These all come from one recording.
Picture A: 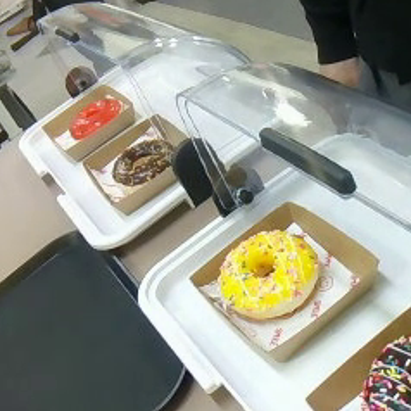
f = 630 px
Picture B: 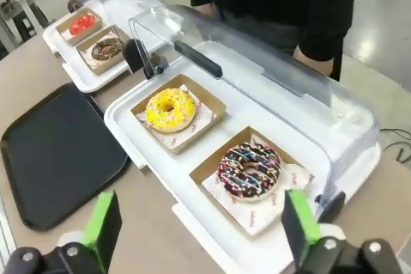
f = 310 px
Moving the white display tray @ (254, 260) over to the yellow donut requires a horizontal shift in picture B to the left.
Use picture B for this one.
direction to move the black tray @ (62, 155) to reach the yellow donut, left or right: right
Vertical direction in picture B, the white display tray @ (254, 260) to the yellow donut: up.
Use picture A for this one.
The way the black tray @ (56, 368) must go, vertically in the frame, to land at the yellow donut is up.
